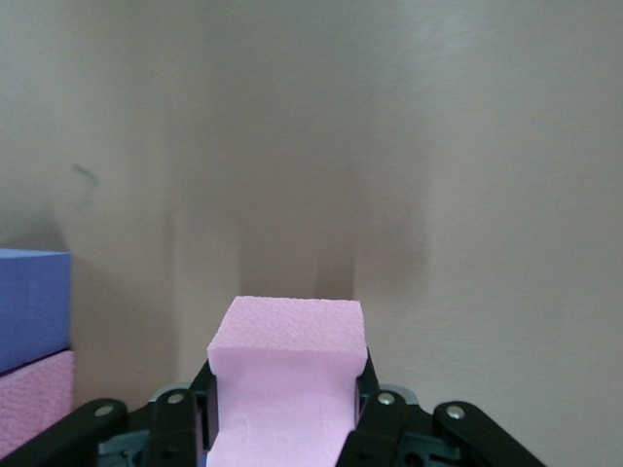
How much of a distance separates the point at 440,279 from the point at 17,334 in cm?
22.6

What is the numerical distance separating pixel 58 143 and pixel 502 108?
0.258 metres

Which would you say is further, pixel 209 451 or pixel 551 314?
pixel 551 314

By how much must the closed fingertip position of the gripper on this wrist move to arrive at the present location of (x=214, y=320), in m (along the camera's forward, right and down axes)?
(0.054, -0.047, -0.014)

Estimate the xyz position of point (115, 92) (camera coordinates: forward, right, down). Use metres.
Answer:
(0.224, -0.120, -0.087)

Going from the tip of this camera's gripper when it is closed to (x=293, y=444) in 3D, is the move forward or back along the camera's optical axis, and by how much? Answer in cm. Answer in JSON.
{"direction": "back", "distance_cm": 2.6}

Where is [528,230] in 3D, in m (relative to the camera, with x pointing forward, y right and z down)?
(0.191, 0.109, -0.004)

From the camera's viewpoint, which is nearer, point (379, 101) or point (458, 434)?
point (458, 434)

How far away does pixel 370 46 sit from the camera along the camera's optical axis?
0.660 feet

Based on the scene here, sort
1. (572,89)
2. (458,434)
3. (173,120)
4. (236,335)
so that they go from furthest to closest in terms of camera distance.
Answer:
(173,120), (572,89), (236,335), (458,434)

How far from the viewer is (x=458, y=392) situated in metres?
0.198

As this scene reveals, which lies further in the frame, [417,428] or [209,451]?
[209,451]

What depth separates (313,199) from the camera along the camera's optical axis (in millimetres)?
208

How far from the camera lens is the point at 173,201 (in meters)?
0.220

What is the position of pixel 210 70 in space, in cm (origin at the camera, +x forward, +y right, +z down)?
(21.5, -6.0, -9.6)

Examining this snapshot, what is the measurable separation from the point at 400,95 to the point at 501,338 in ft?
0.451

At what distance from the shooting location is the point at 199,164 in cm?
21.7

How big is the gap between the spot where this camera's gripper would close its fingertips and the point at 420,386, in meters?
0.078

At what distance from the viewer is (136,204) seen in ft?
0.734

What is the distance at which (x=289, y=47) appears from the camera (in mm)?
208

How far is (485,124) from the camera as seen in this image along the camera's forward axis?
193 millimetres

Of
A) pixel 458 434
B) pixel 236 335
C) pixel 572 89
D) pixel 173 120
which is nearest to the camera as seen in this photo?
pixel 458 434

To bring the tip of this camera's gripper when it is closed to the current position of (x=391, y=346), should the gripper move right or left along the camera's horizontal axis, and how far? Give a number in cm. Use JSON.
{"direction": "right", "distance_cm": 5.2}

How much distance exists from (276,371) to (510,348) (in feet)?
0.428

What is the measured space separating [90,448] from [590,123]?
241 mm

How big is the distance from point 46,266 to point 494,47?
0.273 meters

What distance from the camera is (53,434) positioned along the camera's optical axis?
0.097 meters
